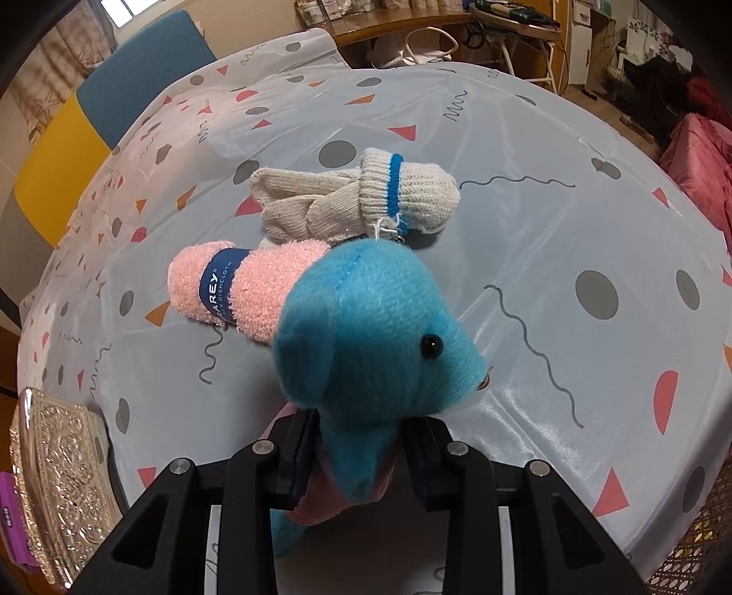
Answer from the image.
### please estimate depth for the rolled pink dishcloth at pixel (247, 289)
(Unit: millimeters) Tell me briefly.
The camera is 130mm from the rolled pink dishcloth at pixel (247, 289).

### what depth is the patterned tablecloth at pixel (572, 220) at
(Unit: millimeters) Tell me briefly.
Roughly 136mm.

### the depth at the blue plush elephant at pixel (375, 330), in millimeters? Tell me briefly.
Approximately 71mm.

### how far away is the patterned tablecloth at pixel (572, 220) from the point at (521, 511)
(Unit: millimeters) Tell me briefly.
Estimated: 171mm.

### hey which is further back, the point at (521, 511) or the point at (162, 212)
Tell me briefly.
The more distant is the point at (162, 212).

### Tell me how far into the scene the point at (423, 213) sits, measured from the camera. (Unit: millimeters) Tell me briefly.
128mm.

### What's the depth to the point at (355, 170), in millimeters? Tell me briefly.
The camera is 137mm from the point at (355, 170).

